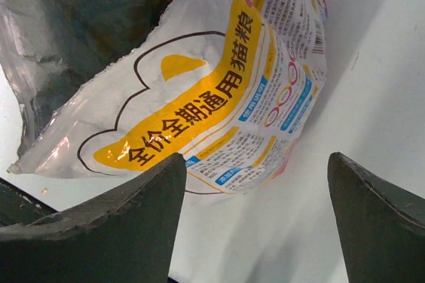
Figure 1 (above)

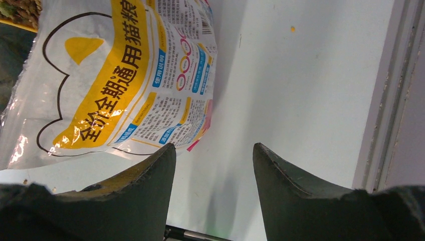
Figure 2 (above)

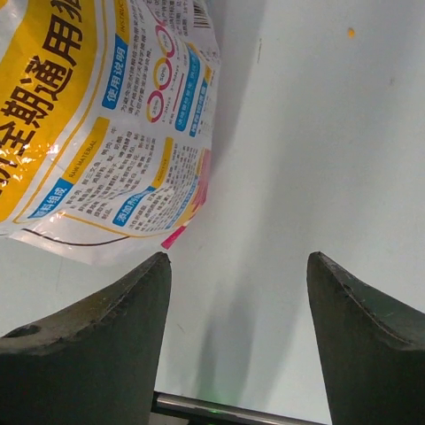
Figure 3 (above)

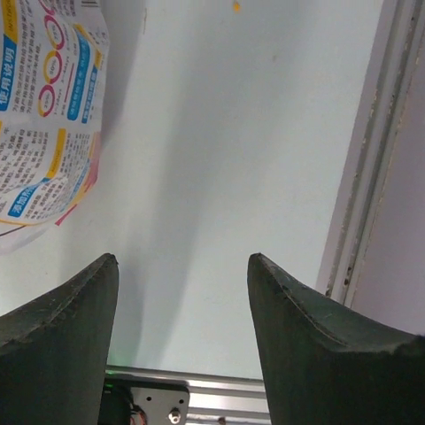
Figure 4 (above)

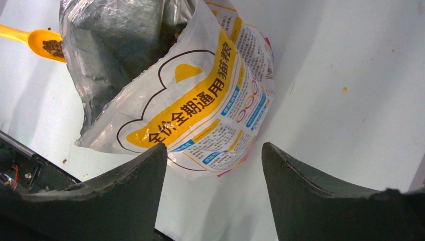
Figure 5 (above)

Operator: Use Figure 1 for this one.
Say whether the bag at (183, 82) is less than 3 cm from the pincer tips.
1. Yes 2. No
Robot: 2.
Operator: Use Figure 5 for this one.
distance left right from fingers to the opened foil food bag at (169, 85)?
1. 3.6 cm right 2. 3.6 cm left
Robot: 2.
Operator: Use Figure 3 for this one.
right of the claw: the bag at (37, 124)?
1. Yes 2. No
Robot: 2.
